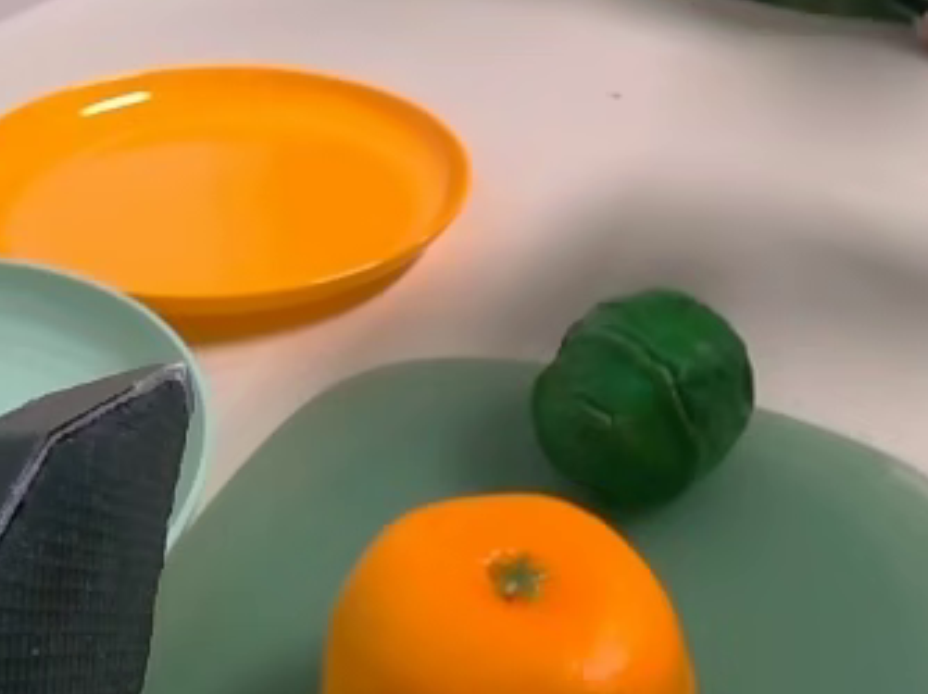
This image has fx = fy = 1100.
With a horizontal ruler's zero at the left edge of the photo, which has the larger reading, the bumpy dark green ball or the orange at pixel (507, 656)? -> The bumpy dark green ball.
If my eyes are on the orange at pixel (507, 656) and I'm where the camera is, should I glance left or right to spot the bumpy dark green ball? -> Right.
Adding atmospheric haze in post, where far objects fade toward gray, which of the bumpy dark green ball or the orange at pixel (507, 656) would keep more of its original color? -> The orange.
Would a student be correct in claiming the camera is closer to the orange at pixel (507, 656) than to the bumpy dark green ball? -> Yes.
